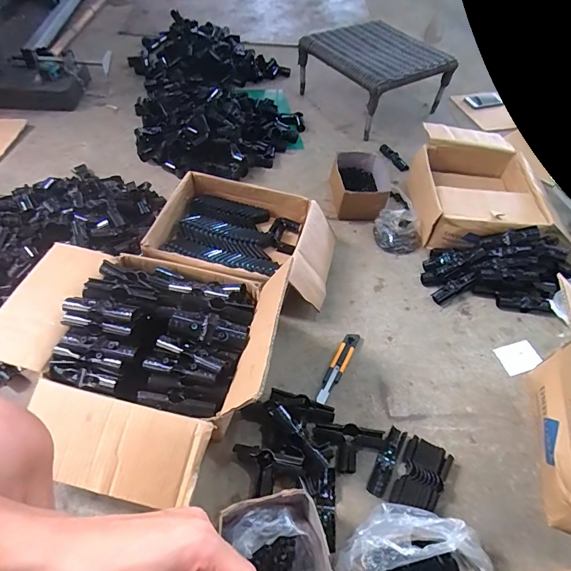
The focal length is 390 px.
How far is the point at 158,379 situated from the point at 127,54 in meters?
1.737

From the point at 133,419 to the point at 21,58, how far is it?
138.2cm

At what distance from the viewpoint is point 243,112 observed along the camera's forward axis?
128.4 centimetres

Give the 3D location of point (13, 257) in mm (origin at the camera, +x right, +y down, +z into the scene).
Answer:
(-609, -63, 871)

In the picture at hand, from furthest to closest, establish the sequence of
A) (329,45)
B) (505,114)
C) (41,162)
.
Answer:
(505,114)
(329,45)
(41,162)

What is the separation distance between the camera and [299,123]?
1.389m

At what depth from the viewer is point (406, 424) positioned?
775 mm

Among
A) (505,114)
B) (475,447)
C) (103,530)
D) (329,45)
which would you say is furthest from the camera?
(505,114)

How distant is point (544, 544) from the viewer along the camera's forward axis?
0.668m

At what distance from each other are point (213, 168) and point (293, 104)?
0.573 meters

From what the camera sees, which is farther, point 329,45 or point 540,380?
point 329,45

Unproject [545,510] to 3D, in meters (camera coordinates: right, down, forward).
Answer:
(0.461, 0.399, 0.692)

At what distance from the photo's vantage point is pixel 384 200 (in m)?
1.079

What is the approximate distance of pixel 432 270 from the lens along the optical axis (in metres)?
0.992

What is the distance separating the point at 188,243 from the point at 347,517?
2.138ft

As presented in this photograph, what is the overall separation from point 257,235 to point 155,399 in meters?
0.467

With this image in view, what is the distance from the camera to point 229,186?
0.992 metres

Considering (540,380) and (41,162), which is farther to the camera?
(41,162)

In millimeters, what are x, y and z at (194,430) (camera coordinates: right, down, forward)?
(-143, 229, 617)

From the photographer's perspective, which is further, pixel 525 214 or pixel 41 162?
pixel 41 162

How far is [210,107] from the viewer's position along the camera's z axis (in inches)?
47.32

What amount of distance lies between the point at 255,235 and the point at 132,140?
1.935 ft

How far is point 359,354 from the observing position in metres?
0.866
